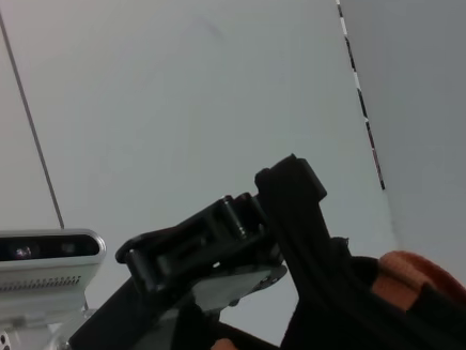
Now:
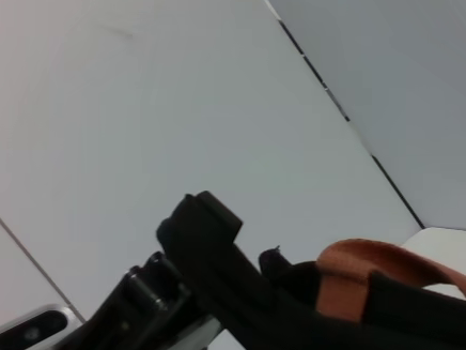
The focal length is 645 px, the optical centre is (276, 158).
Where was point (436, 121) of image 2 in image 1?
[462, 211]
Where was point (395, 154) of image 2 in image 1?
[410, 230]
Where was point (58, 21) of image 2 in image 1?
[155, 0]
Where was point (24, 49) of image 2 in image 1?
[117, 12]
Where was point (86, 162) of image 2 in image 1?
[131, 131]
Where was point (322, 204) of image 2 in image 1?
hidden
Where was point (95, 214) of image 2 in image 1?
[121, 181]
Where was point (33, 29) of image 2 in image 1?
out of view
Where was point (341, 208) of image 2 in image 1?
hidden
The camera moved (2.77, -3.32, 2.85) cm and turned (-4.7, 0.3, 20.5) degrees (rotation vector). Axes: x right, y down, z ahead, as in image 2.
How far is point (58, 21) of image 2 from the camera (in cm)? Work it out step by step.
In image 1: (155, 0)
Lens distortion: small
Without the rotation = (155, 0) rotated by (4.7, -0.3, -20.5) degrees = (91, -2)
Shift in x = 91 - 58 = 33 px
Pixels from centre = 91 - 276 = -185 px
Depth = (focal length * move right - pixels from centre * move ahead) / shift = (645 * 2.77 - (-185) * 2.85) / 33 = (1786.65 - (-527.25)) / 33 = 2313.9 / 33 = 70.1 cm
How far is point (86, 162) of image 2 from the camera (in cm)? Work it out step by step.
In image 1: (131, 131)
Lens distortion: small
Without the rotation = (131, 131) rotated by (4.7, -0.3, -20.5) degrees = (117, 132)
Shift in x = 117 - 86 = 31 px
Pixels from centre = 117 - 276 = -159 px
Depth = (focal length * move right - pixels from centre * move ahead) / shift = (645 * 2.77 - (-159) * 2.85) / 31 = (1786.65 - (-453.15)) / 31 = 2239.8 / 31 = 72.3 cm
